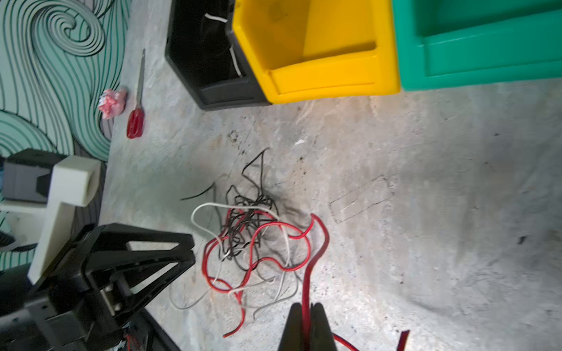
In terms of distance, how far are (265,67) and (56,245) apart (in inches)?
8.40

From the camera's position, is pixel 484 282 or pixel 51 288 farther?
pixel 51 288

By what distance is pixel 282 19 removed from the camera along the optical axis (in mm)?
219

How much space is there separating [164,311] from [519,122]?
467mm

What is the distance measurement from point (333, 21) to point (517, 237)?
0.703 feet

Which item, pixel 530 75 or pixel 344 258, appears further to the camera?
pixel 344 258

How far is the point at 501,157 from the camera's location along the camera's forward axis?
5.32 inches

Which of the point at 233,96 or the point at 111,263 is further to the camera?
the point at 233,96

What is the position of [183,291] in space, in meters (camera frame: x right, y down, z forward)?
(-0.137, 0.155, 0.359)

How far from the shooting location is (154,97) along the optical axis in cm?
48.6

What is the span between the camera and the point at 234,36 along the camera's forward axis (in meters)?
0.20

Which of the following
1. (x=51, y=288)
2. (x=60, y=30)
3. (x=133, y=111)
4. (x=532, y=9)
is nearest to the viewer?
(x=532, y=9)

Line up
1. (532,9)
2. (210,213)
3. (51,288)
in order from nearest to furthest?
1. (532,9)
2. (51,288)
3. (210,213)

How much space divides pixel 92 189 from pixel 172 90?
0.28 meters

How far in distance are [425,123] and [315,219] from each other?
0.12 metres

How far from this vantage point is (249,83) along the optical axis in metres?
0.23

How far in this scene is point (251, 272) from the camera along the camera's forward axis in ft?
0.89

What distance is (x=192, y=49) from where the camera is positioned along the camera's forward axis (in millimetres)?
290

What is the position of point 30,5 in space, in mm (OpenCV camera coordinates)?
(-511, -327, 560)

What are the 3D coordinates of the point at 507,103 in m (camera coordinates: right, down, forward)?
(0.140, -0.042, 0.136)

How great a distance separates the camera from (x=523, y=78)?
0.366 feet

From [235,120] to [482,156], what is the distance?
0.26m

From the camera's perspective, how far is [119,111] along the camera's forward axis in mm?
577
